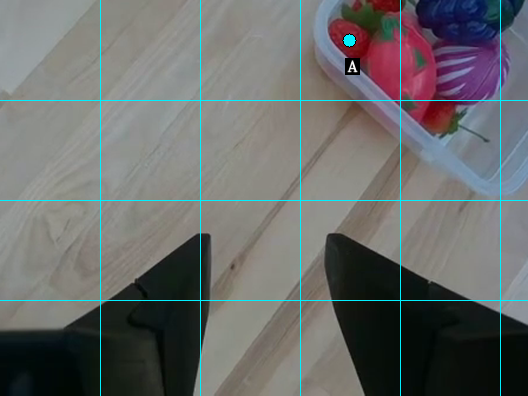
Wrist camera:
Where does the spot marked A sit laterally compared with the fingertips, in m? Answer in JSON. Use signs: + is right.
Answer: {"right_m": 0.065}
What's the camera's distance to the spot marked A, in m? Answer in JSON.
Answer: {"estimate_m": 0.254}
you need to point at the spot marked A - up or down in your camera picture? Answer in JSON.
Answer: {"estimate": "up"}
